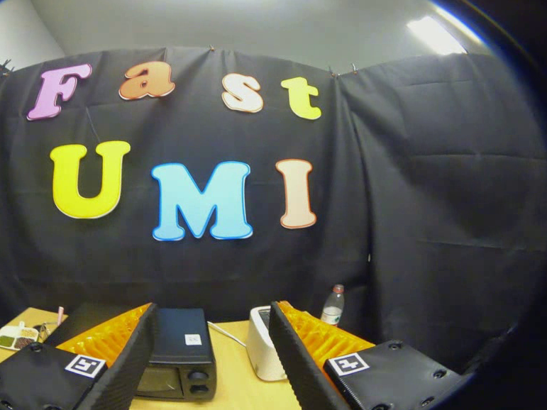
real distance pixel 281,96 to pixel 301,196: 459 mm
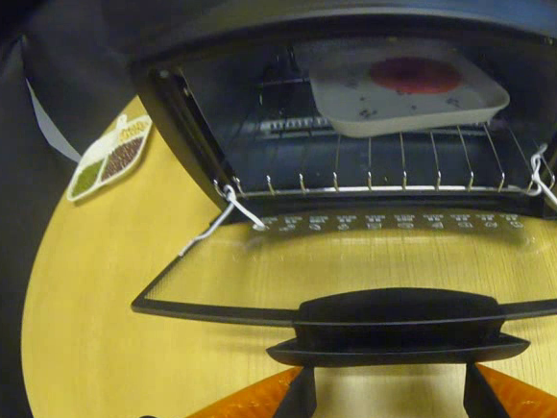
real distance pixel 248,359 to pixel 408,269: 136 mm
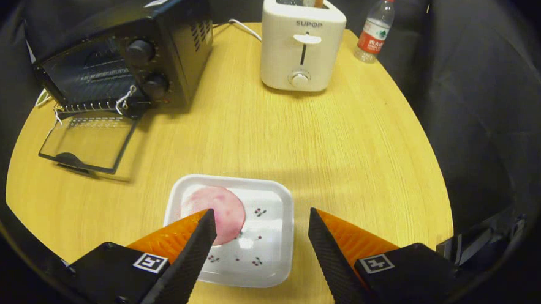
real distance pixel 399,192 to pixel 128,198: 358 mm
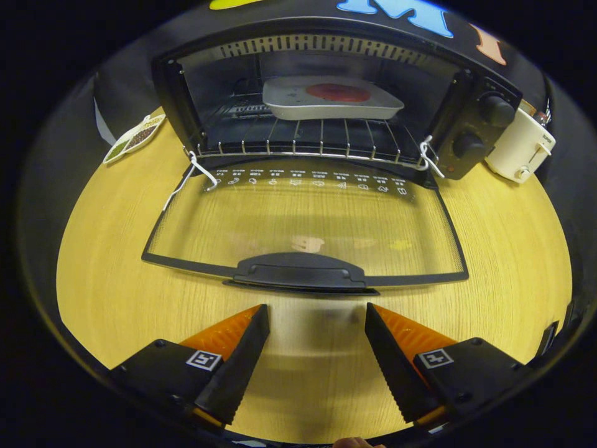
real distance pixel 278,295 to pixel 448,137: 234 mm
